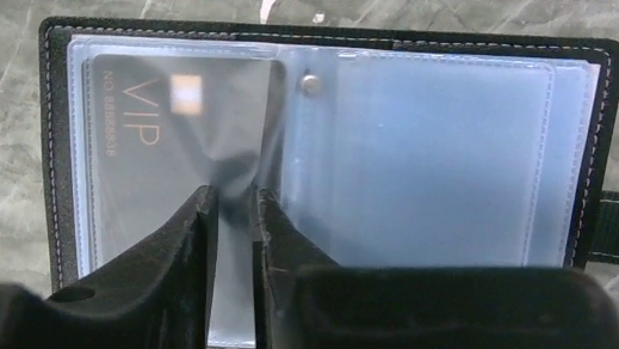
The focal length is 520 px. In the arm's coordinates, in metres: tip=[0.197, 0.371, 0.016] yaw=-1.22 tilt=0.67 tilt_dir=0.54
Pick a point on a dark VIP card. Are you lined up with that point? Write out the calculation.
Dark VIP card: at (183, 117)
Going straight down, the gripper lands at: (236, 196)
Gap right in the picture ≈ -0.016 m
Gap up in the picture ≈ 0.023 m
Picture right, in the arm's axes = (cos(yaw), sin(yaw)) = (cos(-1.22), sin(-1.22)) = (0.344, -0.939)
Picture up, in the arm's axes = (-sin(yaw), cos(yaw)) = (0.939, 0.344)
Move = gap right * picture right + gap up * picture up = -0.016 * (0.344, -0.939) + 0.023 * (0.939, 0.344) = (0.016, 0.023) m
New position = tip + move = (0.197, 0.371) + (0.016, 0.023) = (0.213, 0.394) m
Length of the move = sqrt(0.016^2 + 0.023^2) = 0.028 m
Lined up (within 0.02 m)? 0.028 >= 0.02, so no
